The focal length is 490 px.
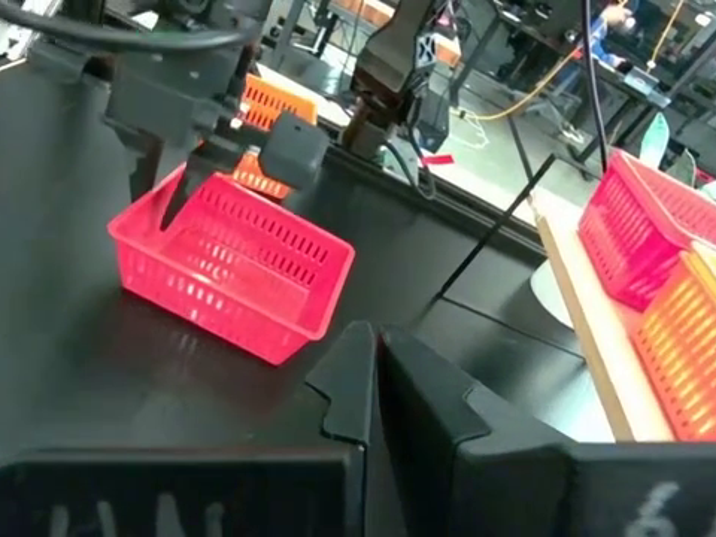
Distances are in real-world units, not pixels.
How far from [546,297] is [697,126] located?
4039 mm

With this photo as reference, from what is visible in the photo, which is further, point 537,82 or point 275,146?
point 537,82

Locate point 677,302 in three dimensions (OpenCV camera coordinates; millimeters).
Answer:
(174, 18, 271)

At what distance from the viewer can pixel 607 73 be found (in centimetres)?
357.4

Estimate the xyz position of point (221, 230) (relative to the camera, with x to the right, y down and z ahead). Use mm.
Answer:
(-115, -32, 406)

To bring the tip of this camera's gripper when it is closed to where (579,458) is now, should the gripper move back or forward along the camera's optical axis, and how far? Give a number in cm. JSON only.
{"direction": "back", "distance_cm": 7.0}

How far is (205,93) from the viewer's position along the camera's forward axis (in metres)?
0.247

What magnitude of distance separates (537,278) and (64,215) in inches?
20.06

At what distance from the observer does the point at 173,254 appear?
1.228 feet

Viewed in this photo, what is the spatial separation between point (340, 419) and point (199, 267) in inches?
13.38

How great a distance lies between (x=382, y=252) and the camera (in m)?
0.514

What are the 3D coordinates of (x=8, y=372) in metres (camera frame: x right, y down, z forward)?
(-0.196, 0.058, 0.263)

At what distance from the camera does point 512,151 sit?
3.359m

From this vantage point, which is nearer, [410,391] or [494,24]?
[410,391]

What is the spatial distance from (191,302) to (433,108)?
1.325 ft

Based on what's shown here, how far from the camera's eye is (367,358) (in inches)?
3.36

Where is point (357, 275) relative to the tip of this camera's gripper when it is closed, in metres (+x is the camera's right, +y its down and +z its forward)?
(-0.007, -0.012, 0.358)

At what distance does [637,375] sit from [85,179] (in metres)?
0.422

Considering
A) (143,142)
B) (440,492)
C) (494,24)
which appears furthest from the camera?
(494,24)

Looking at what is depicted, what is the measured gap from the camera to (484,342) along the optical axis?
1.585 ft

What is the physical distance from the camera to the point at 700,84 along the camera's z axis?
141.57 inches

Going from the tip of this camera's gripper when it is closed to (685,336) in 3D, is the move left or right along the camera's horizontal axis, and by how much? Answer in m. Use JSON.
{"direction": "right", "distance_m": 0.164}

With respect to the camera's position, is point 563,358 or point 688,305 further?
point 563,358

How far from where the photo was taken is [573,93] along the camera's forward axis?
3742 mm

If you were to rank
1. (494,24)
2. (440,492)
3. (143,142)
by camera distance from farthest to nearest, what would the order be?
(494,24), (143,142), (440,492)

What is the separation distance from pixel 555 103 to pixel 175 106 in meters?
4.051

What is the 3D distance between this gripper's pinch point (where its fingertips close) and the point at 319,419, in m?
0.047
